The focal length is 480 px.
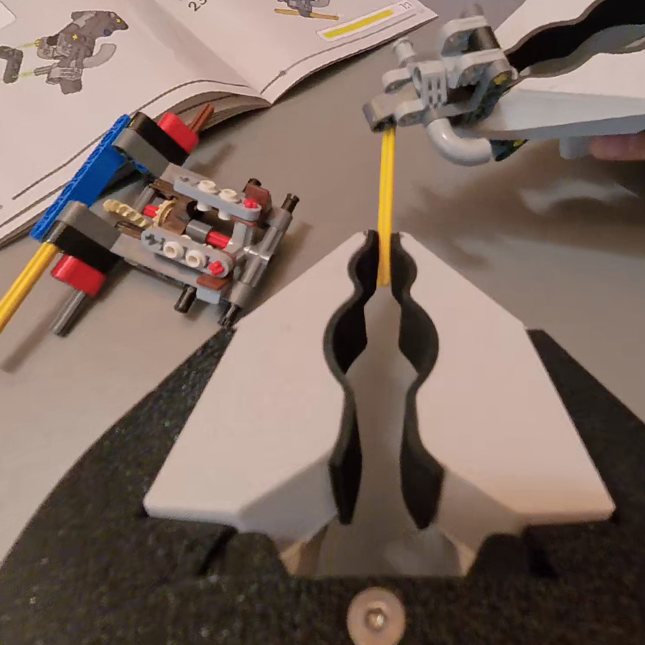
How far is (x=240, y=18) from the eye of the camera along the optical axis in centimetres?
24.1

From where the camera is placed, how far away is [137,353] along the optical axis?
17.2 centimetres

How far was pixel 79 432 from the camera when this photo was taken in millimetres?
161

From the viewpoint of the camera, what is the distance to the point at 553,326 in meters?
0.19

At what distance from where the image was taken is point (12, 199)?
186 millimetres

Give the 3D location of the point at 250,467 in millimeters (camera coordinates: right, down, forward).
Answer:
(-10, 21, 73)

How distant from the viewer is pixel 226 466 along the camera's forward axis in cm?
7.4

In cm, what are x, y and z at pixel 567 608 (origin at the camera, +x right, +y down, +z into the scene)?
(2.6, 3.0, 5.0)

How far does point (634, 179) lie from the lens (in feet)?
0.76

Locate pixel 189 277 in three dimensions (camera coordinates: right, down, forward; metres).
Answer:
(-0.044, -0.017, 0.172)

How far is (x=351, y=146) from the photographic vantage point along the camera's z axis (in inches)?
8.72

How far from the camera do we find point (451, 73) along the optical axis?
132 millimetres

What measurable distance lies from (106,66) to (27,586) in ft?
0.65
